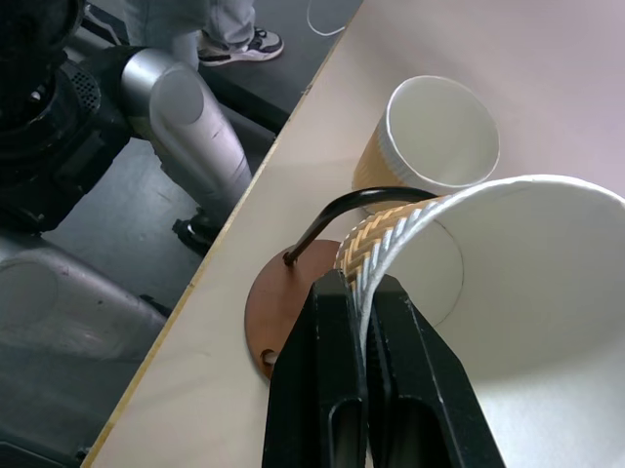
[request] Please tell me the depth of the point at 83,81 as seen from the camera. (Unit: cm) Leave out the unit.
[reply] 33.4
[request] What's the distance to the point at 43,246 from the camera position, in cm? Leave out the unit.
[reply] 32.6
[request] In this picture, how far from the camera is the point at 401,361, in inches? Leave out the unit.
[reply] 2.5
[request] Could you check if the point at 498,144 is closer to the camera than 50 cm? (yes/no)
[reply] Yes
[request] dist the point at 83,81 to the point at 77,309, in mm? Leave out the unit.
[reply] 212
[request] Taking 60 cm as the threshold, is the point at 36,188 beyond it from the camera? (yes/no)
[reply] No
